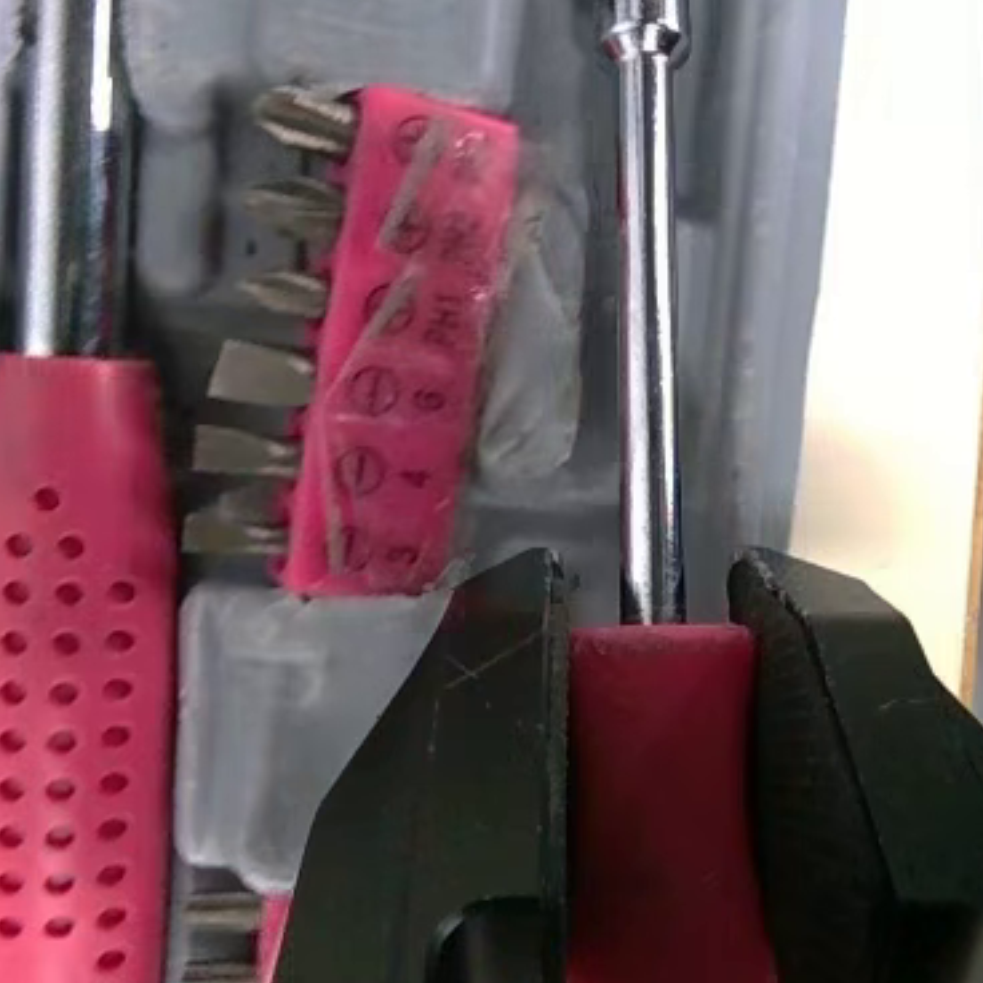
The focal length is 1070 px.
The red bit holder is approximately 1.6 cm in width.
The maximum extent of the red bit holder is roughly 4.8 cm.
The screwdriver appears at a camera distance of 10.2 cm.
